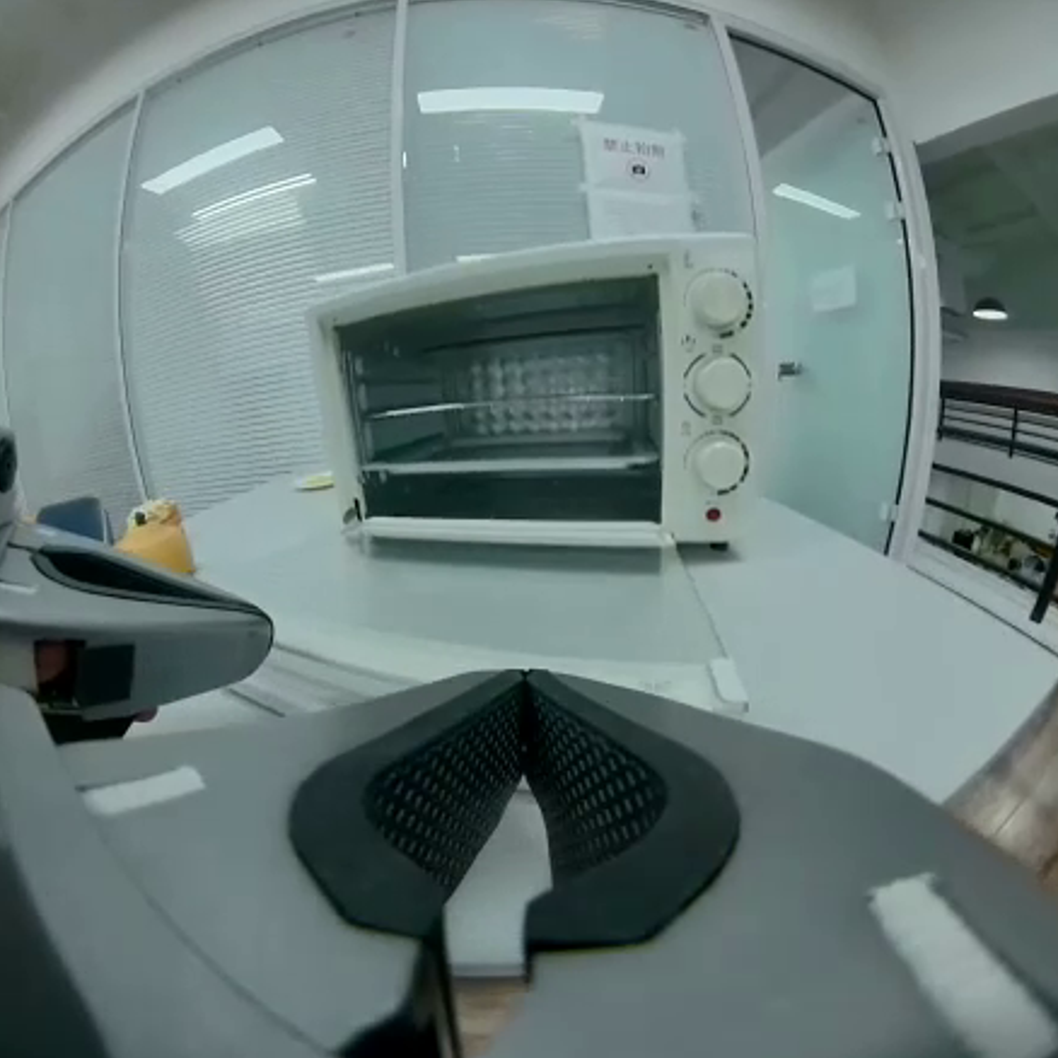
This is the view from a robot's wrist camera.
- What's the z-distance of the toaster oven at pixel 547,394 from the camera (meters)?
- The toaster oven at pixel 547,394 sits about 0.517 m away.
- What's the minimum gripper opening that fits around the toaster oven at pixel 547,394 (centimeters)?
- Maybe 25.0 cm.
